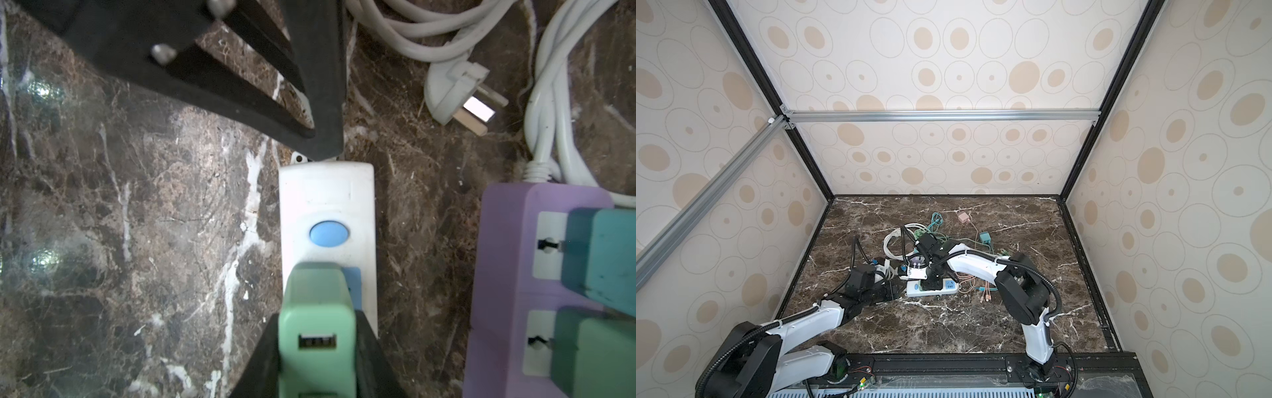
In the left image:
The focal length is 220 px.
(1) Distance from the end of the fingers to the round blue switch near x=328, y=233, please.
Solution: 0.039 m
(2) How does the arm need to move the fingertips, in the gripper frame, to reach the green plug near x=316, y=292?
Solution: right 0.001 m, up 0.022 m, back 0.004 m
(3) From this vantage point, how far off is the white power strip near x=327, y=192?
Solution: 0.115 m
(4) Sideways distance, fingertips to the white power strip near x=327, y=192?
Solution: right 0.006 m
